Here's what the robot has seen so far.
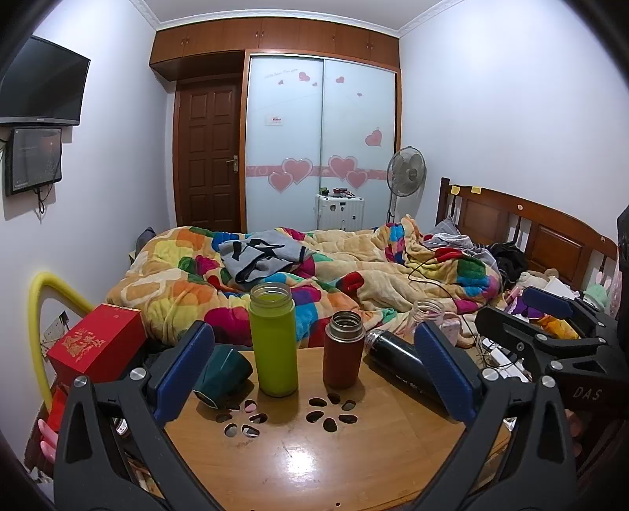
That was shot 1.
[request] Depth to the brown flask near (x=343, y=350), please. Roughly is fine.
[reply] 0.3 m.
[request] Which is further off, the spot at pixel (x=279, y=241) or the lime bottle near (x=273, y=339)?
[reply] The spot at pixel (x=279, y=241).
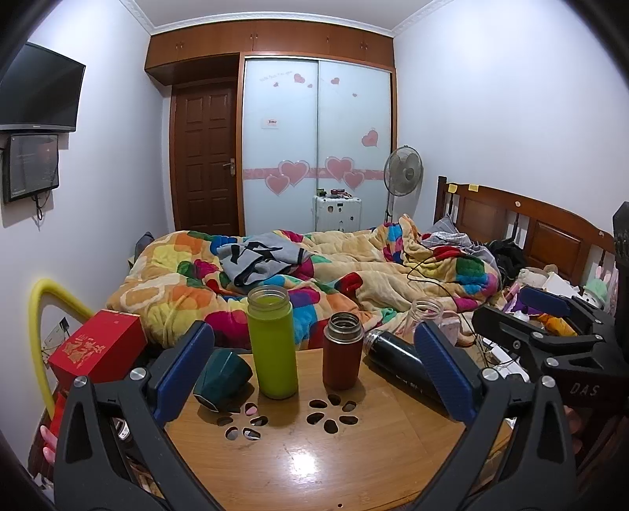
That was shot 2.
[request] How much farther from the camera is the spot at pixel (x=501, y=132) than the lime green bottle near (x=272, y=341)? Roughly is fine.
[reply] 0.7 m.
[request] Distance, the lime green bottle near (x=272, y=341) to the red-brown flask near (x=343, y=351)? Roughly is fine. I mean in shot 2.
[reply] 0.1 m.
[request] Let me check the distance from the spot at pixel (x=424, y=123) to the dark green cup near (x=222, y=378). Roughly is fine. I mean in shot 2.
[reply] 2.2 m.
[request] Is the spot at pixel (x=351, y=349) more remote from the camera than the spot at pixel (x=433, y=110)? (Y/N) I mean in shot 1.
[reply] N.
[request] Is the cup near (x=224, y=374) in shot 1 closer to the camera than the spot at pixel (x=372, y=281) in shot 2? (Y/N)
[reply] Y.
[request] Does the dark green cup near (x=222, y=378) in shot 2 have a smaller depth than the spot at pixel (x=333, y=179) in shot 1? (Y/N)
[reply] Y.
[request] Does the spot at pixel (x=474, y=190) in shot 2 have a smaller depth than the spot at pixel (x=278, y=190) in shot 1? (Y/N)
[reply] Y.
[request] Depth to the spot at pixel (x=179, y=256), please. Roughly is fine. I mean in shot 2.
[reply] 1.0 m.
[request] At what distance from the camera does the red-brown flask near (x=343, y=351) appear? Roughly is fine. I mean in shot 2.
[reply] 0.3 m.
